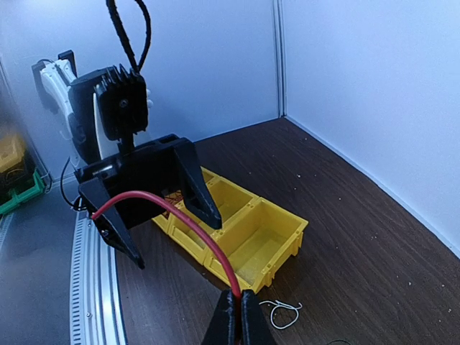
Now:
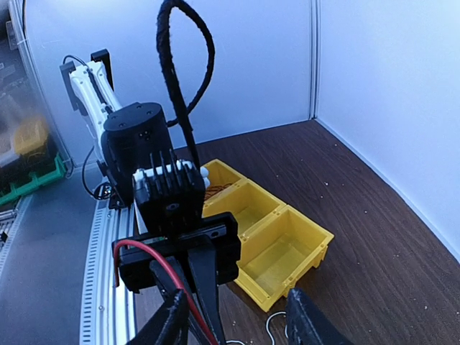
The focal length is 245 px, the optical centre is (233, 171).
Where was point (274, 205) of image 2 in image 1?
[248, 198]
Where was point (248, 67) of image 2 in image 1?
[215, 70]
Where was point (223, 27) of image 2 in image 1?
[189, 33]
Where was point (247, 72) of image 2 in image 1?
[214, 75]
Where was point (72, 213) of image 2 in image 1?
[53, 227]
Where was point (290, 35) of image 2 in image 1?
[254, 36]
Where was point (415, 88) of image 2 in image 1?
[377, 75]
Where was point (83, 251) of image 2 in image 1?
[66, 262]
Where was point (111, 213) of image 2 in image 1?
[91, 222]
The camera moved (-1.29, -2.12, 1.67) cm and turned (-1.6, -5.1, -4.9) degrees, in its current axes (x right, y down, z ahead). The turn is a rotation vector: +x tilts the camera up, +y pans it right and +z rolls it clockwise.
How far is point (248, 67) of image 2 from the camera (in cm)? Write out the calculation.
Same point in image 1: (215, 70)
Lens distortion: too large to triangulate
Depth by eye ~ 80.9 cm
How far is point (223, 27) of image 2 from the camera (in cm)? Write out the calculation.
Same point in image 1: (189, 33)
Lens distortion: too large to triangulate
Depth by eye ~ 70.4 cm
